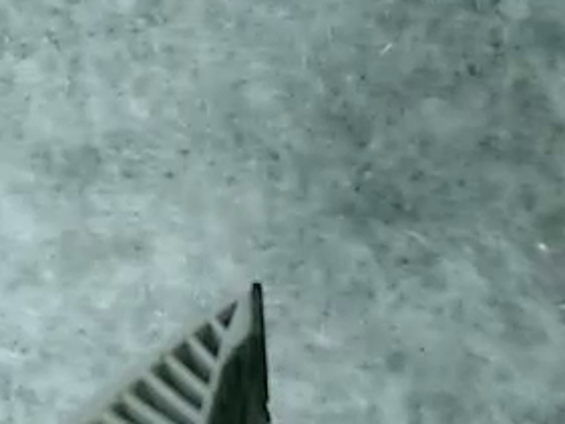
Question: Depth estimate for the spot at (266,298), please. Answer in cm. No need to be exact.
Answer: It's about 16 centimeters away.

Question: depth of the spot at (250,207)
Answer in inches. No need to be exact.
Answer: About 6 inches.

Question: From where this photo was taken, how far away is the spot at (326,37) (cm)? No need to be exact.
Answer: Somewhere near 15 centimeters.

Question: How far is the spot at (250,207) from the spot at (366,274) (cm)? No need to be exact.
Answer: That's roughly 2 centimeters.

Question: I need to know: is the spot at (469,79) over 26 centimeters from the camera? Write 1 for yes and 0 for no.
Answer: 0

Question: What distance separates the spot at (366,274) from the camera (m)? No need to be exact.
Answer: Depth: 0.16 meters.

